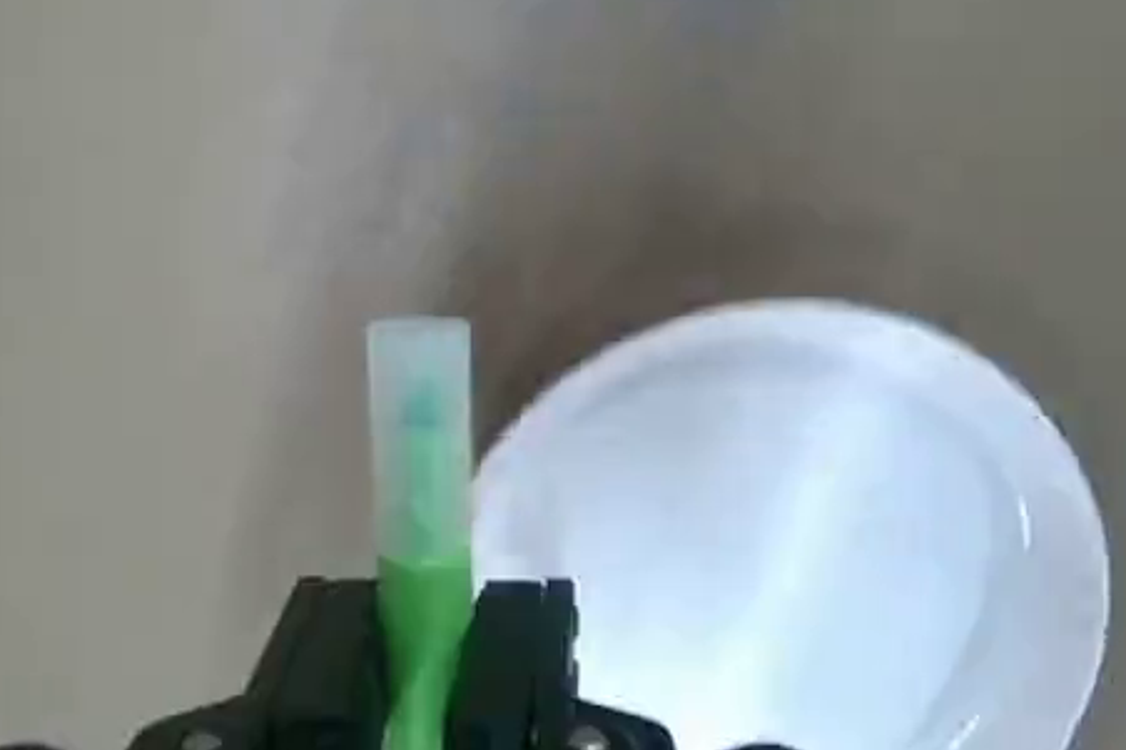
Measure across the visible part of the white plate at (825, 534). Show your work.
Real span ≈ 17.4 cm
Edge pixels: (501, 440), (1101, 648)
Span in the image = √((1101 − 501)² + (648 − 440)²) = 635 px
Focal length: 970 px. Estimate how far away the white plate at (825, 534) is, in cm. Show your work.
Distance from the camera = focal length × real span / span in the image = 970 × 17.4 / 635 = 26.6 cm
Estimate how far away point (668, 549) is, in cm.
27.0
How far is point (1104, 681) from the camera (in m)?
0.283
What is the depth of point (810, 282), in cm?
25.8
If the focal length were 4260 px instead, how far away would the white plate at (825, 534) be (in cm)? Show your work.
Distance from the camera = focal length × real span / span in the image = 4260 × 17.4 / 635 = 116.7 cm
